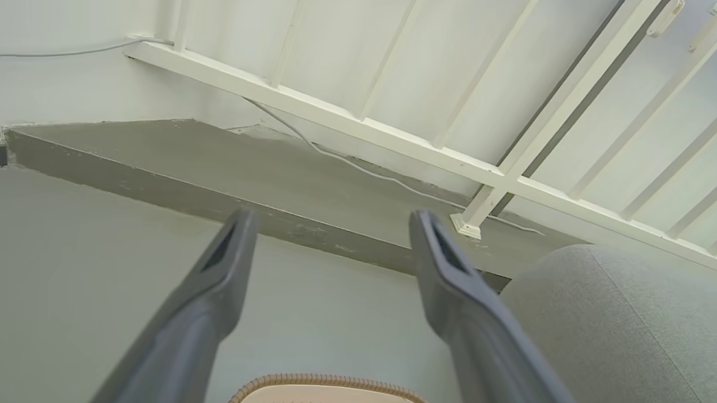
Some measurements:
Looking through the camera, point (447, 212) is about 1056 mm away.
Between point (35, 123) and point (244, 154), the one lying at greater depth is point (244, 154).
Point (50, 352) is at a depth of 447 mm.
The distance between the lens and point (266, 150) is 907 mm.
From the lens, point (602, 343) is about 541 mm away.
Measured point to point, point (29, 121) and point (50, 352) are 417 mm apart.
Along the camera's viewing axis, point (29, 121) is 611 mm out.
